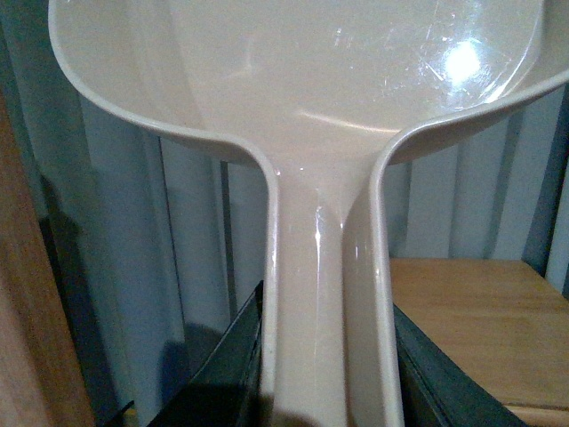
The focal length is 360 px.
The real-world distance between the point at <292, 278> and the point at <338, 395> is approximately 0.03 m.
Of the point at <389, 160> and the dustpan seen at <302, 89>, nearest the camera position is the point at <389, 160>.
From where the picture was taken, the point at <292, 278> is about 0.09 m away.
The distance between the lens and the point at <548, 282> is 0.71 m.
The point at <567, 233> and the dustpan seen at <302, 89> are 0.74 m apart.
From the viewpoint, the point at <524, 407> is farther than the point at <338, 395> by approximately 0.35 m.
